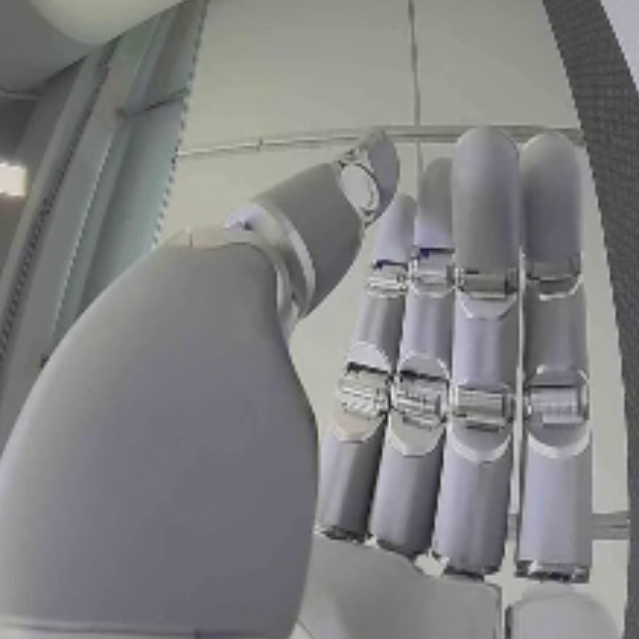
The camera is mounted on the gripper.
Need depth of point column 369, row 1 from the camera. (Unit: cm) 133.9
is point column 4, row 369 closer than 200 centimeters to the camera Yes.
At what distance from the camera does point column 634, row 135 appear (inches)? 9.6
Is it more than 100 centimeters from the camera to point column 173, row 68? Yes.
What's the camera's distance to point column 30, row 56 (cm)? 133.5
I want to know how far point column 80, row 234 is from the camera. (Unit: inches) 66.1
